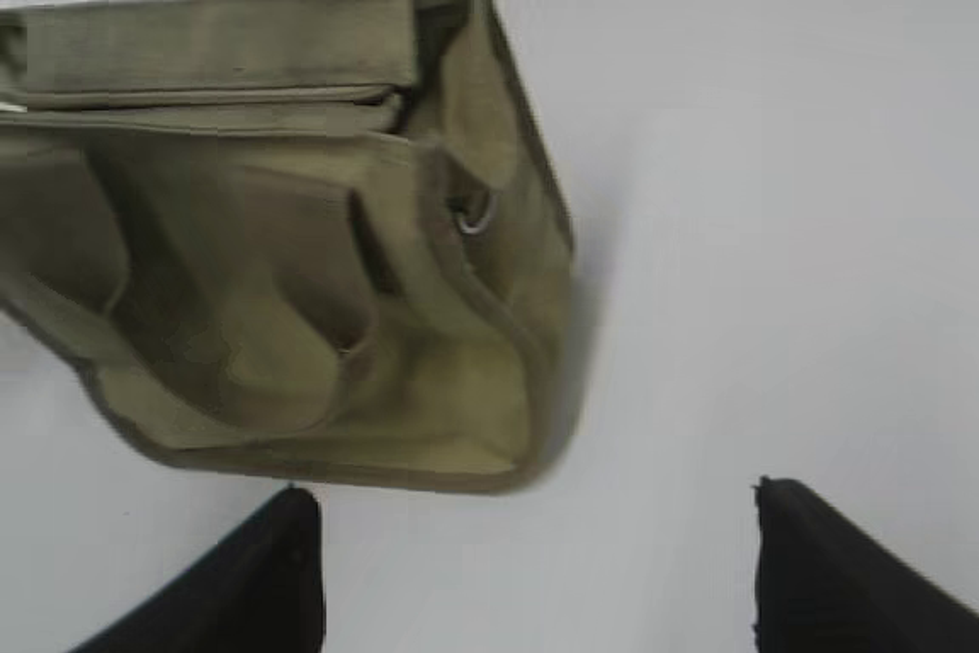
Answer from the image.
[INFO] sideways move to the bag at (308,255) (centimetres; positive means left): +8
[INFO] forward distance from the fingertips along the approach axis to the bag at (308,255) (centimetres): 21
